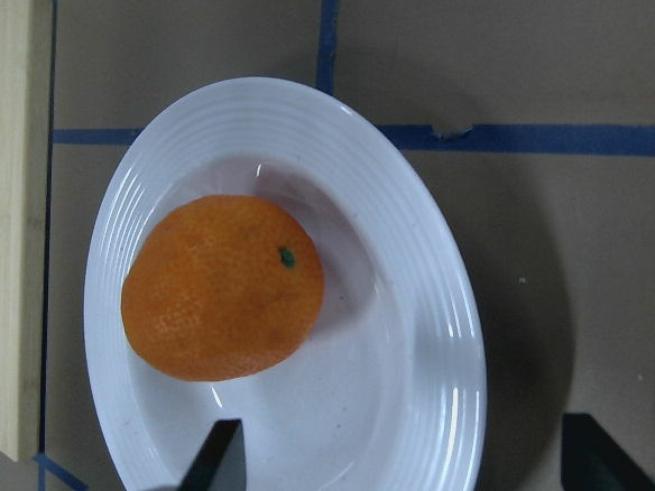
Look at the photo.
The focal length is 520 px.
the white round plate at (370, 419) forward separation from fingertips along the tool axis = 4 cm
in-plane offset from the gripper's centerline to the orange = Left by 6 cm / up by 4 cm
the orange forward separation from fingertips along the tool axis = 2 cm
